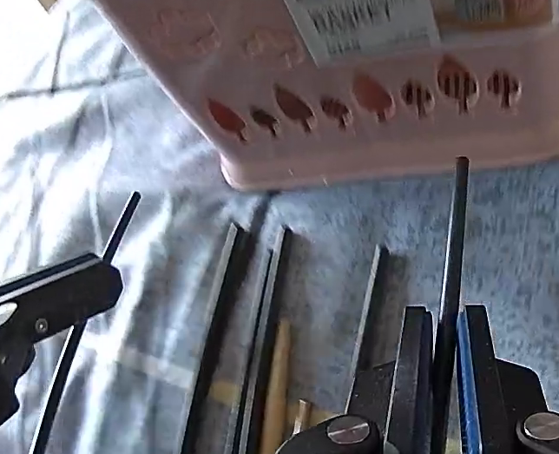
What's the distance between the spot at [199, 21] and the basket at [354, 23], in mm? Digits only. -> 48
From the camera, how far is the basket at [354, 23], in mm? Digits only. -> 140
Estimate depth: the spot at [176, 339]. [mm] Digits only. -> 198
